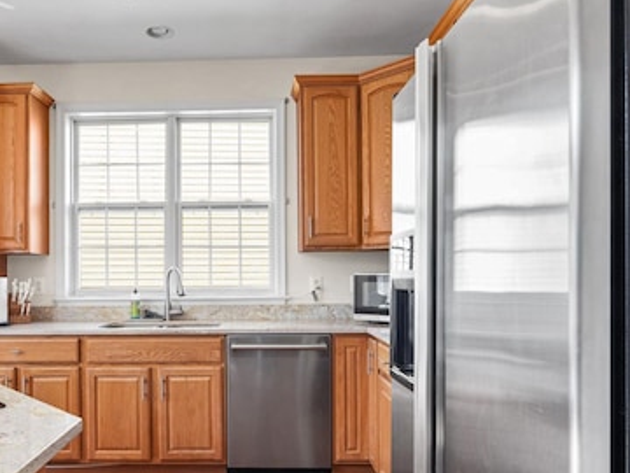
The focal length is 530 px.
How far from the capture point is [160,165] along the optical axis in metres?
3.69

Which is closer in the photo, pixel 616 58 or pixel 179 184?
pixel 616 58

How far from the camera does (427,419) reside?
4.23 ft

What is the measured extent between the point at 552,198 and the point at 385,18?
275 centimetres

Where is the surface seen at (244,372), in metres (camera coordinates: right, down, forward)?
(-0.41, 0.77, 2.91)

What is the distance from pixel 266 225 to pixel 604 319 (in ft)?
10.1

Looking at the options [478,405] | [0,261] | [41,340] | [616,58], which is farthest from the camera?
[0,261]

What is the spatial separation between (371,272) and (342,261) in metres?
0.22

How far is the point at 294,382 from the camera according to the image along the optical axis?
2.95m

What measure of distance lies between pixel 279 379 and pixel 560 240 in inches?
91.4

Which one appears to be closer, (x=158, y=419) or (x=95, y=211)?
(x=158, y=419)

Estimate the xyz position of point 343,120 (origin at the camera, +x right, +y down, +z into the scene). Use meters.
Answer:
(0.16, -0.71, 3.39)

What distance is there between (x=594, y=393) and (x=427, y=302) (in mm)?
548

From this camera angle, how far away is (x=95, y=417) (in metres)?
2.80

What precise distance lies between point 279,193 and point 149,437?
1828 millimetres

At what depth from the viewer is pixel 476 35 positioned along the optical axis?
1139 millimetres

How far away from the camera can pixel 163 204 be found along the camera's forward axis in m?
3.66

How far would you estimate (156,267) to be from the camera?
11.9ft

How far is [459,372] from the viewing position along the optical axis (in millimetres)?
1179

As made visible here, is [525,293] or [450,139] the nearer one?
[525,293]

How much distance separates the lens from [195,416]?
287cm

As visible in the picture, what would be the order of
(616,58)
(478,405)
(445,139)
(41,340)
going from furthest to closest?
(41,340) > (445,139) > (478,405) > (616,58)

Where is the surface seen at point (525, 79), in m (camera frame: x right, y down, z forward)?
(0.33, -0.25, 0.94)
